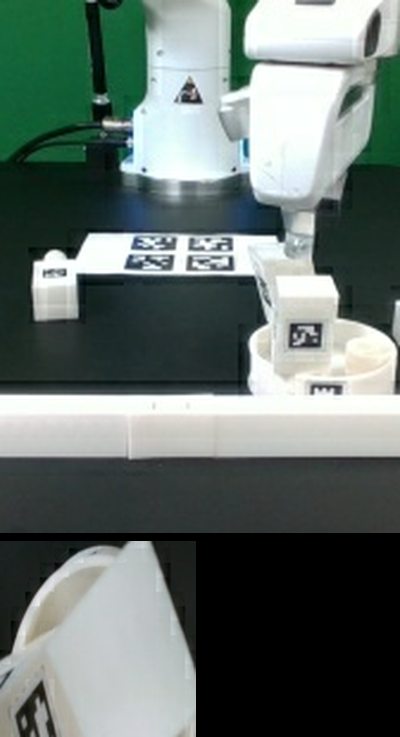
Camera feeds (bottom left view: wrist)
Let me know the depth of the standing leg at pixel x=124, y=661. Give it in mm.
~81 millimetres
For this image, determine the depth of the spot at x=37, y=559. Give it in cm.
~17.4 centimetres
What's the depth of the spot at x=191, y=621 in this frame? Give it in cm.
~16.9 centimetres
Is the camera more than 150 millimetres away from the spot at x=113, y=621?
no
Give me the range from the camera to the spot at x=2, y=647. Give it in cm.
~18.4 centimetres
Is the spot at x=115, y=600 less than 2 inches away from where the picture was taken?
no
